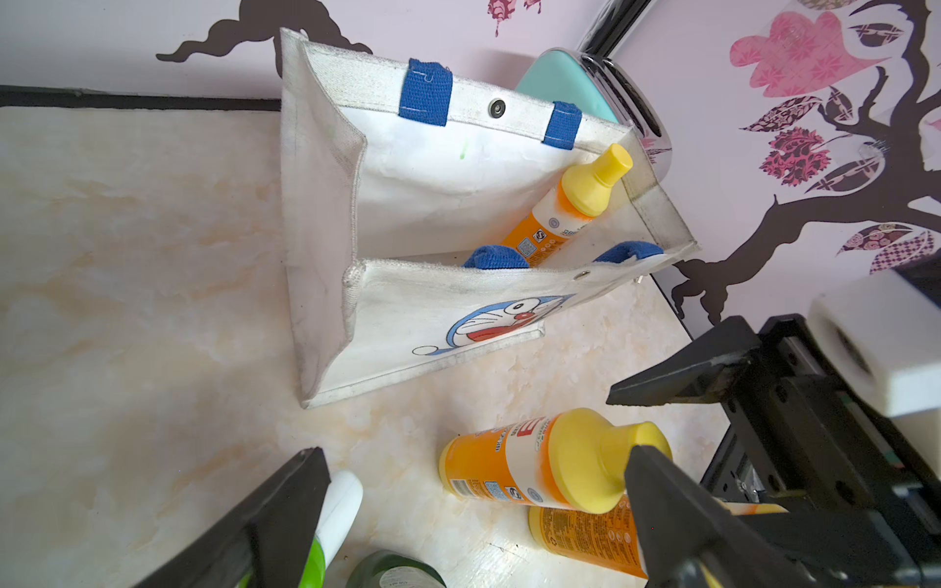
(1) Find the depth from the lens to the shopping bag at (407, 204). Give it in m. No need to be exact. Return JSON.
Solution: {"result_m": 0.32}
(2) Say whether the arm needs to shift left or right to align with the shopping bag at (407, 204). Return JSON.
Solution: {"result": "left"}
